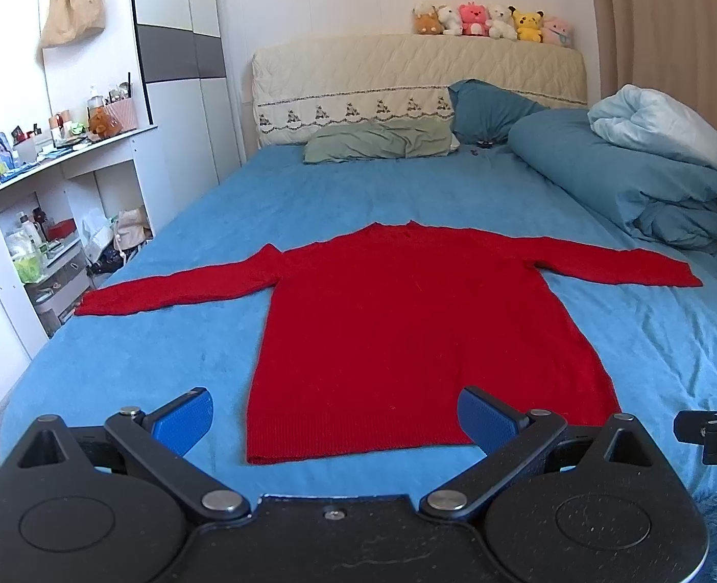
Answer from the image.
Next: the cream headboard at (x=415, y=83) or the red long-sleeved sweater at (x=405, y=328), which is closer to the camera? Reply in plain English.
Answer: The red long-sleeved sweater is nearer the lens.
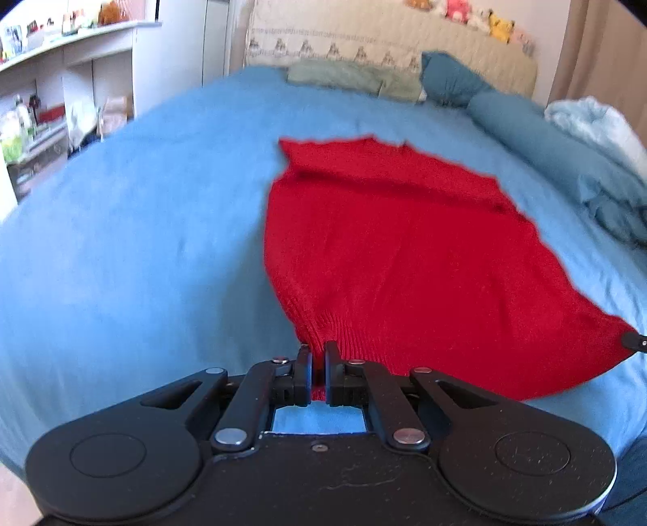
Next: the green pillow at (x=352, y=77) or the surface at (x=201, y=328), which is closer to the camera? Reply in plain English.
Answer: The surface at (x=201, y=328) is nearer the lens.
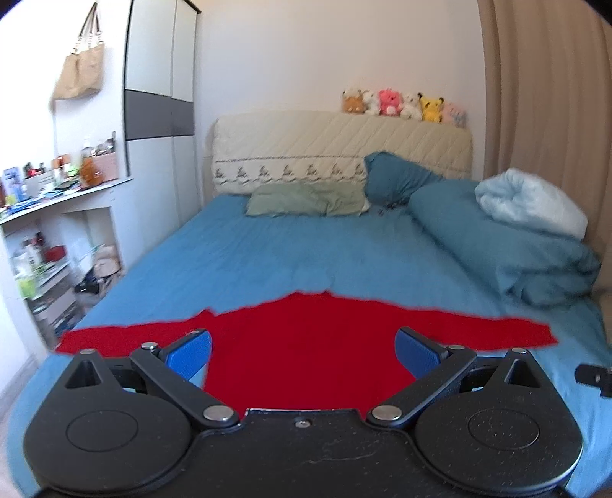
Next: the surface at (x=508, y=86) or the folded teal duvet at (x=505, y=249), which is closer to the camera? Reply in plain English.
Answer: The folded teal duvet at (x=505, y=249) is nearer the lens.
